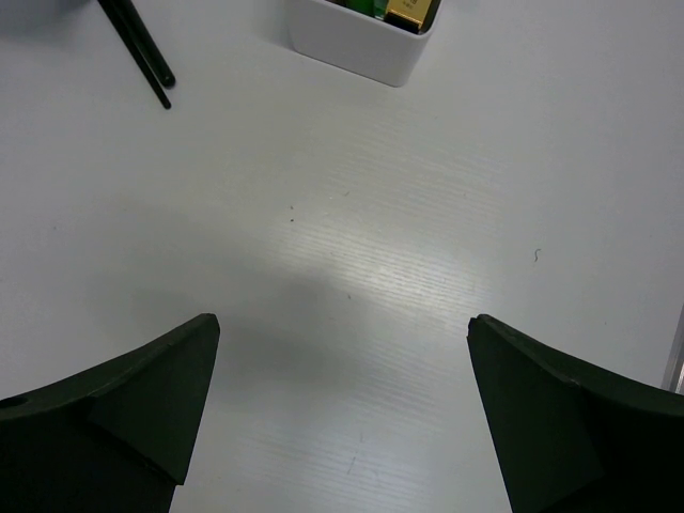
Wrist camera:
- Report the distance the box @ [353, 48] lies ahead of the fingertips along the gripper's heading. I need it in mm.
= 211
- sideways offset the box @ [353, 48] vs gripper
I need it in mm. Positive means right.
= +7
